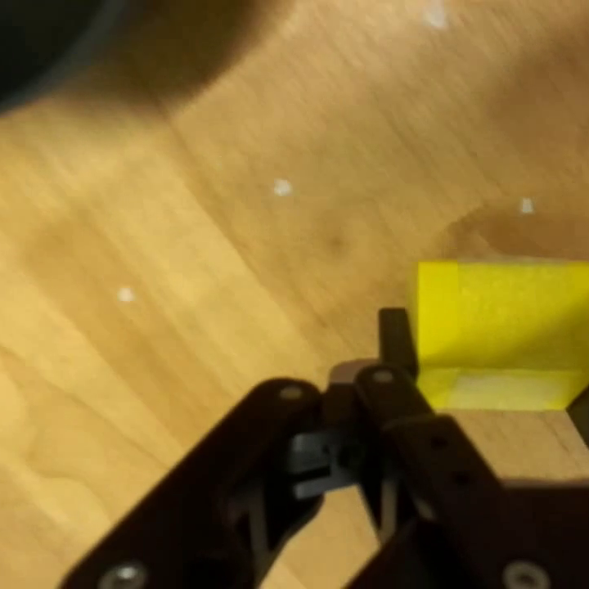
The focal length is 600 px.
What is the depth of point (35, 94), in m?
0.135
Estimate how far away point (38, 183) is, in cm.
21.5
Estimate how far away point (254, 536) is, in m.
0.097
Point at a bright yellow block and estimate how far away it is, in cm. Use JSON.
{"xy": [505, 314], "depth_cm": 14.0}
